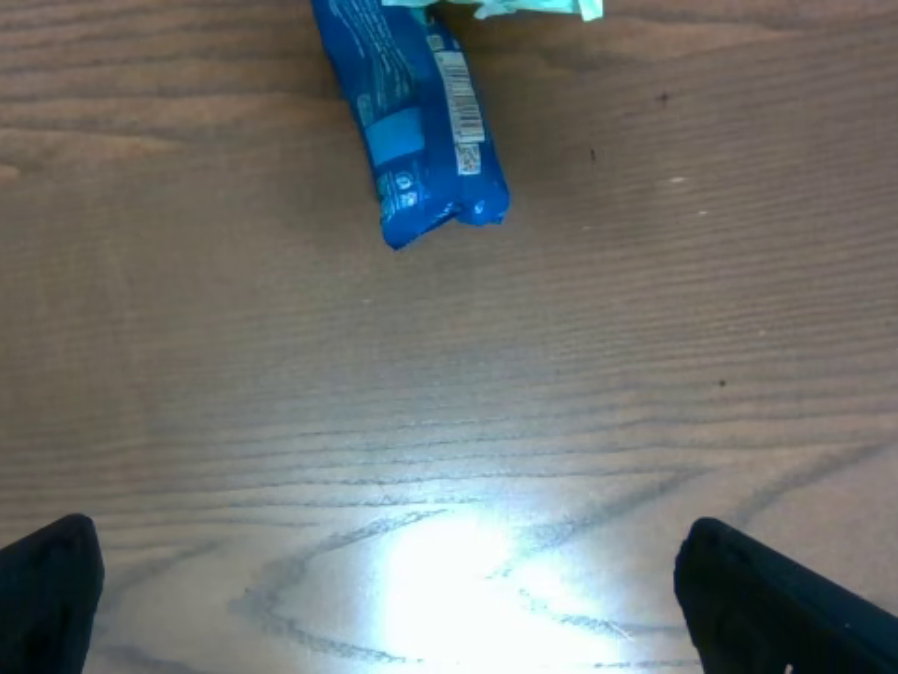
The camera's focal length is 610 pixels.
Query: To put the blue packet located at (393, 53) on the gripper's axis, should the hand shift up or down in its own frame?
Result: Up.
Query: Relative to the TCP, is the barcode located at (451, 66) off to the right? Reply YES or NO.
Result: YES.
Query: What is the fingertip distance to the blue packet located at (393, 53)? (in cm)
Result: Approx. 19.9 centimetres.
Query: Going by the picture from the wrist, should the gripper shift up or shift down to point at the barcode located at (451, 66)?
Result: Up.
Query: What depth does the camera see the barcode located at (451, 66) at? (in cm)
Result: Approx. 23.2 centimetres.
